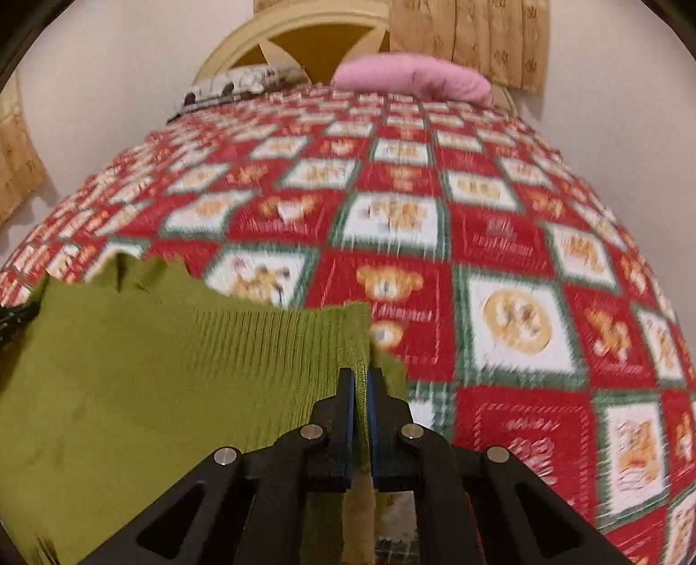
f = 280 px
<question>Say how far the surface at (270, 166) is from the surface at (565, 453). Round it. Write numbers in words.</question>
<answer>forty-one centimetres</answer>
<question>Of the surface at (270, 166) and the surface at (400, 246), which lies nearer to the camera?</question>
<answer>the surface at (400, 246)</answer>
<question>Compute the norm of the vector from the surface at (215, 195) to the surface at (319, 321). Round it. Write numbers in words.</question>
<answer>twenty-three centimetres</answer>
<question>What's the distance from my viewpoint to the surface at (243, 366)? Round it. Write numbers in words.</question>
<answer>fourteen centimetres</answer>
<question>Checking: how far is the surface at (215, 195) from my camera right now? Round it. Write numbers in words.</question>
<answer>twenty-nine centimetres</answer>
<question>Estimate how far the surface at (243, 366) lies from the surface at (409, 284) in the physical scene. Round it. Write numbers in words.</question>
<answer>eleven centimetres</answer>
